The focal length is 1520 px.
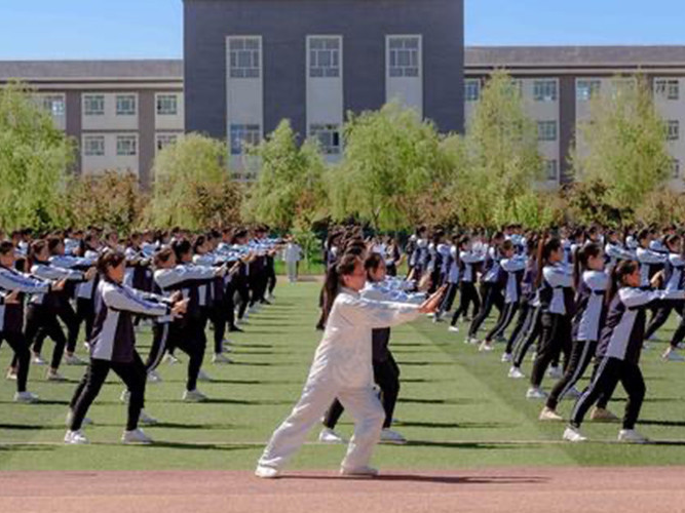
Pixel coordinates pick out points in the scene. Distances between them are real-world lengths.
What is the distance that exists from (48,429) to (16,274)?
2.54 meters

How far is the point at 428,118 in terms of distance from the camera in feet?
247

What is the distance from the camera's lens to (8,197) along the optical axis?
6827 cm

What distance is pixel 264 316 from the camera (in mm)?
35096

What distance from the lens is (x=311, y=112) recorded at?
252 ft

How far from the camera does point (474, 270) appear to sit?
29.3 m

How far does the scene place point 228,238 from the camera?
106 ft

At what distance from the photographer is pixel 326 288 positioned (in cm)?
1255

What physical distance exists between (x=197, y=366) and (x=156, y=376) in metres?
2.77

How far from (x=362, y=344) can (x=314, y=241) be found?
50.6 m

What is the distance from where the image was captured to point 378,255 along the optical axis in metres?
14.0

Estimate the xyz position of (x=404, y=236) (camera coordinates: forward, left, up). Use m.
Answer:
(69.87, -2.84, 0.92)

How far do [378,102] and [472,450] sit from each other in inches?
2493

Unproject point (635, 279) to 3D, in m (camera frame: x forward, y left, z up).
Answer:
(14.71, -2.84, -0.22)

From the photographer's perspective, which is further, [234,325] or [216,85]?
[216,85]

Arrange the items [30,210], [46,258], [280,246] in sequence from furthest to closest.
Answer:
[30,210] → [280,246] → [46,258]

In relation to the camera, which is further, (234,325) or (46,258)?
(234,325)

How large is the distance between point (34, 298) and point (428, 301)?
9665 millimetres

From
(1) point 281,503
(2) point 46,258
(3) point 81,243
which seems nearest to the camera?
(1) point 281,503

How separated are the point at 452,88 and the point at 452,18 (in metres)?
3.50

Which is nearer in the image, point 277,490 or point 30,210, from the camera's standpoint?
point 277,490

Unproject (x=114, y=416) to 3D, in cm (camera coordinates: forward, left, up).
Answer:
(1689, 254, -178)

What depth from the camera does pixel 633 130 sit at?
78.0m
